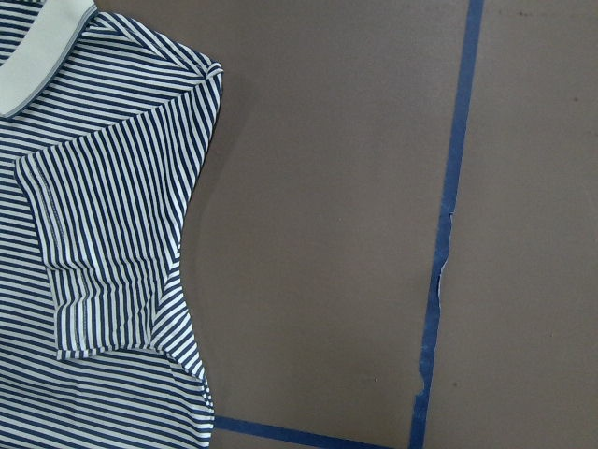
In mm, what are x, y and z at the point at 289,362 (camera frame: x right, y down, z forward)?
(-8, 103, 320)

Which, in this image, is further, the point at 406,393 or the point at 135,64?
the point at 135,64

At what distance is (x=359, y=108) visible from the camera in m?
0.320

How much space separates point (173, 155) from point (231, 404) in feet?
0.630

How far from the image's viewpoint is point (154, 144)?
0.335m

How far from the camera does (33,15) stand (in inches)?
13.60

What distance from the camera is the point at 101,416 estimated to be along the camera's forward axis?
32.9 centimetres

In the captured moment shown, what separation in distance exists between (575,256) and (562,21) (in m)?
0.167

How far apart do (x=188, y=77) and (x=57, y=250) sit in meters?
0.168

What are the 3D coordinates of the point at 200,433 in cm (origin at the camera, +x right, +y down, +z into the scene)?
(-7.4, 15.5, 31.8)

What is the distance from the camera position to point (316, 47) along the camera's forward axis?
0.325m

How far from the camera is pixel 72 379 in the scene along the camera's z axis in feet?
1.085

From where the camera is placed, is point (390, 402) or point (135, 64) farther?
point (135, 64)

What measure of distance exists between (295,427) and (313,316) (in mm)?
82

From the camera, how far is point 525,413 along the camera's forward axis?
301mm

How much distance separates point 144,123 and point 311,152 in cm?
13.3

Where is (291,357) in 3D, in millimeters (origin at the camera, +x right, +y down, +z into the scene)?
(-7, 100, 320)

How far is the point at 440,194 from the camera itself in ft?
1.022

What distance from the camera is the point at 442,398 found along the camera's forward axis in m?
0.307

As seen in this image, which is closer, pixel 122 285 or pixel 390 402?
pixel 390 402

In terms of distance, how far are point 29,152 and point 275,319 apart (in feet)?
0.782
